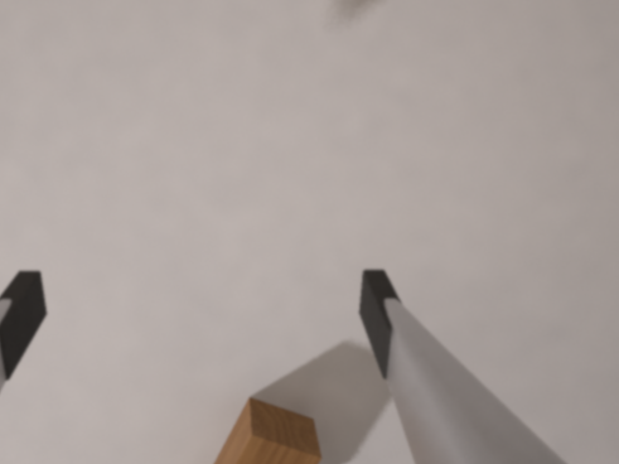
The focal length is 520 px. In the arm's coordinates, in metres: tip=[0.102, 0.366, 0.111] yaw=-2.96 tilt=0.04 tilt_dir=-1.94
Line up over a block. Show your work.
Block: at (262, 460)
Where the gripper would land: (208, 219)
Gap right in the picture: about 0.020 m
Gap up in the picture: about -0.093 m
Picture right, in the arm's axes = (cos(yaw), sin(yaw)) = (cos(-2.96), sin(-2.96)) = (-0.984, -0.181)
Picture up, in the arm's axes = (-sin(yaw), cos(yaw)) = (0.181, -0.984)
Move = gap right * picture right + gap up * picture up = 0.020 * (-0.984, -0.181) + (-0.093) * (0.181, -0.984) = (-0.037, 0.088) m
Goal = tip + move = (0.102, 0.366) + (-0.037, 0.088) = (0.065, 0.454) m
Distance to move = sqrt((-0.037)^2 + 0.088^2) = 0.095 m
Lined up before the move (within 0.02 m)? 0.095 >= 0.02, so no
